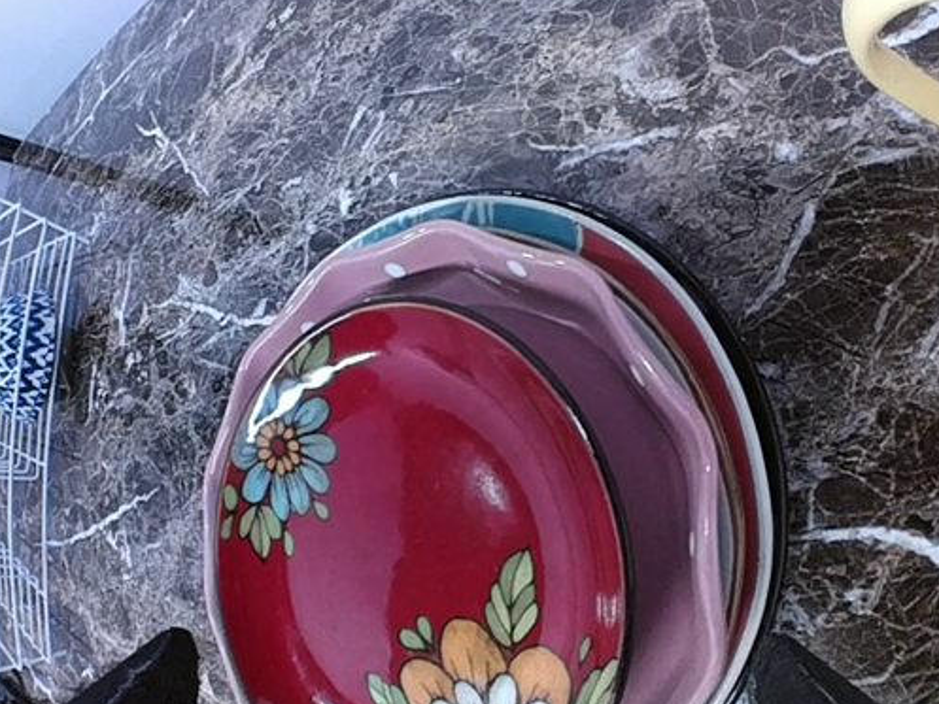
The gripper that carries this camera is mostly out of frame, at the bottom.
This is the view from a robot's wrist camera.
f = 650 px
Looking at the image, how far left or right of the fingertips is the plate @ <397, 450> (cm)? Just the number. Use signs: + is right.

-2.3

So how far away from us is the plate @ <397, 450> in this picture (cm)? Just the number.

18.8

